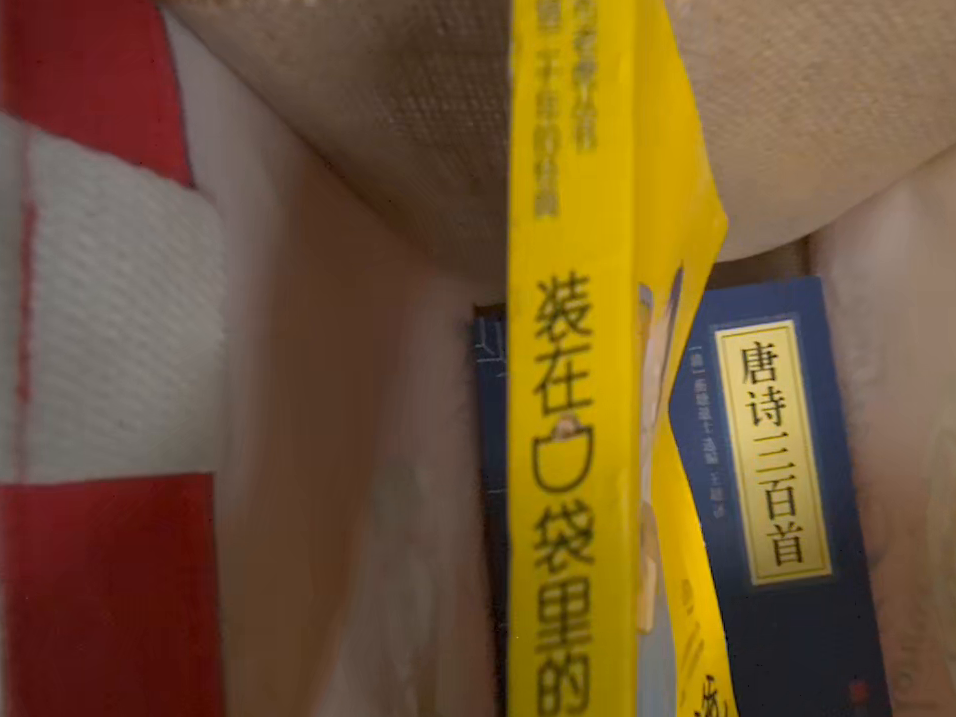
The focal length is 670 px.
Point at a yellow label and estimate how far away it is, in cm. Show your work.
Pixel: (780, 522)
Endpoints: (732, 457), (812, 445)
Apparent size = √((812 - 732)² + (457 - 445)²) = 81 px
Real size ≈ 2.7 cm
Depth = focal length · real size / apparent size = 670 · 2.7 / 81 = 22.3 cm
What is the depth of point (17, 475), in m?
0.07
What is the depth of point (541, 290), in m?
0.06
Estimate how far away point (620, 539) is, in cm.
6.3
